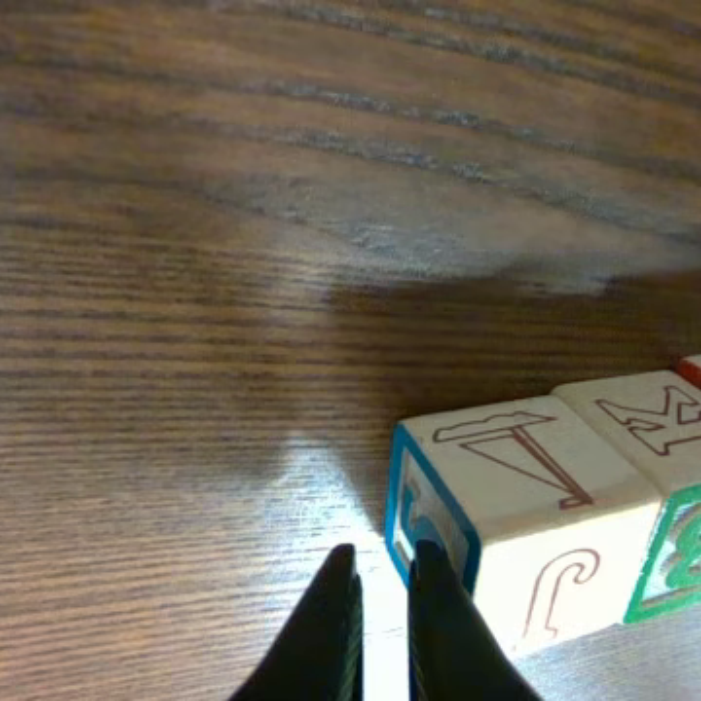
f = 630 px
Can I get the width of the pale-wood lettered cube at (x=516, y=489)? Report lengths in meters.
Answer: The pale-wood lettered cube at (x=516, y=489): about 0.046 m.
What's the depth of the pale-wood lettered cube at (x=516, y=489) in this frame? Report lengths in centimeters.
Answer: Looks like 9.1 cm.
